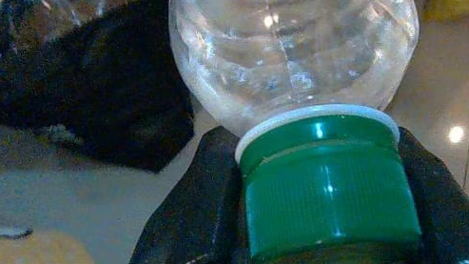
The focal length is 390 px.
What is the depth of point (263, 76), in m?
0.080
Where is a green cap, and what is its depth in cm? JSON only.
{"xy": [326, 192], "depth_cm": 5.8}
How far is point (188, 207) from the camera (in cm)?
6.6
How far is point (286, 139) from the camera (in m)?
0.065
